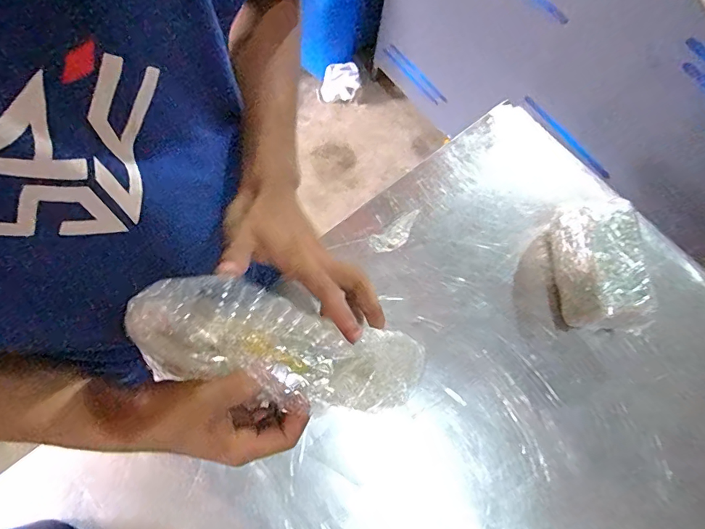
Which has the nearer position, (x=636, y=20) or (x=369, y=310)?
(x=369, y=310)

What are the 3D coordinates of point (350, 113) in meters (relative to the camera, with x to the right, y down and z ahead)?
(-0.012, -0.564, 1.616)

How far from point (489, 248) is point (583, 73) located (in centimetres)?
63.5

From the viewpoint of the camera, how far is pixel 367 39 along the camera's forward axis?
1527 mm

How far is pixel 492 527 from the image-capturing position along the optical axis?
0.540 meters

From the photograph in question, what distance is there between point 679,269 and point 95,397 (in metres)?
0.775

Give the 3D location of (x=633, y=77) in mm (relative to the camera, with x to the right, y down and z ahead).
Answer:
(565, -381, 939)

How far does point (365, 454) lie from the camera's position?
21.95 inches

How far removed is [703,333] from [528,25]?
0.796 metres

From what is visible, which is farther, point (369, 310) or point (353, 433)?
point (353, 433)

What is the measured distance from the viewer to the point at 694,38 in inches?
31.67

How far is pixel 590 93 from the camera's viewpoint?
3.420ft

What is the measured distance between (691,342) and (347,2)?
1.311 metres

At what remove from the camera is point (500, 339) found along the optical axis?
62.2 centimetres

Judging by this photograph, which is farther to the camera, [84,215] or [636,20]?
[636,20]

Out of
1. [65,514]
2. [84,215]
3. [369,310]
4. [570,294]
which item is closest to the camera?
[84,215]

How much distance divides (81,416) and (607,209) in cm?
64.7

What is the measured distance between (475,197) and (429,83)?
3.004 feet

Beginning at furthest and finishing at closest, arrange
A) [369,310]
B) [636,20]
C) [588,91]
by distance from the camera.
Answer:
[588,91]
[636,20]
[369,310]

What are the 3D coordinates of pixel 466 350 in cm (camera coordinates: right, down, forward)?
(15.4, 11.9, 61.3)

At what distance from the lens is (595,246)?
1.939 feet

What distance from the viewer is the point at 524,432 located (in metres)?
0.581

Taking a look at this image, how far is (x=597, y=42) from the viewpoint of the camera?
0.962 meters
